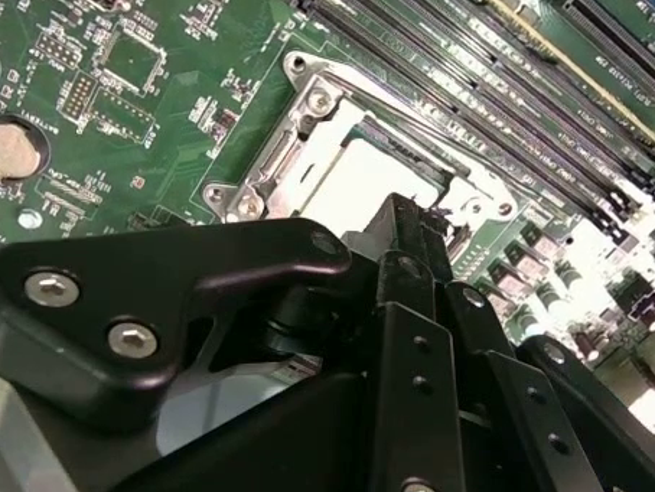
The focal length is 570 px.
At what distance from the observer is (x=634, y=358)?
0.240 meters

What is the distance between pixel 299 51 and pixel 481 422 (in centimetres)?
14.1

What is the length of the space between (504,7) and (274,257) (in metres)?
0.131

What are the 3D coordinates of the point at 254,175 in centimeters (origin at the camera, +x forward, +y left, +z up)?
(20.5, 2.6, 2.5)

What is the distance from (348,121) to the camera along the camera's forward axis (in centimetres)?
19.4

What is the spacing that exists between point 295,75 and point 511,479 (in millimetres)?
151

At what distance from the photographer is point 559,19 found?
0.607ft

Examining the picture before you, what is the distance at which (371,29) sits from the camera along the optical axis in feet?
0.610

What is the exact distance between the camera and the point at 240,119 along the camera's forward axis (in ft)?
0.661

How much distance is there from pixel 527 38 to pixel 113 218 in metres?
0.161

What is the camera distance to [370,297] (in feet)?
0.385

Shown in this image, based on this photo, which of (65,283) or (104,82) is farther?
(104,82)

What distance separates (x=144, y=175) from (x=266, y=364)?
0.408 feet

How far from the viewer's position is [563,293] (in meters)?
0.234

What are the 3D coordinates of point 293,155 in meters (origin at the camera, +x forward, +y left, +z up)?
(0.200, 0.012, 0.031)

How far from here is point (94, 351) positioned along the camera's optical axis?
69mm

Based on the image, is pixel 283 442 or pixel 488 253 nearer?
pixel 283 442

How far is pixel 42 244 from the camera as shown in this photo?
3.17 inches

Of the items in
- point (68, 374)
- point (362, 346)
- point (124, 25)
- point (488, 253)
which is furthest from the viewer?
point (488, 253)

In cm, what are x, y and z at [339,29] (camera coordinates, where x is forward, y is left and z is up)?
(18.6, -0.4, 7.0)

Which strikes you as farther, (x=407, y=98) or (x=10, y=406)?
(x=407, y=98)

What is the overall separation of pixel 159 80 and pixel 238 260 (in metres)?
0.122

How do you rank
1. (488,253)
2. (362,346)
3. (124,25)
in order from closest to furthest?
(362,346), (124,25), (488,253)
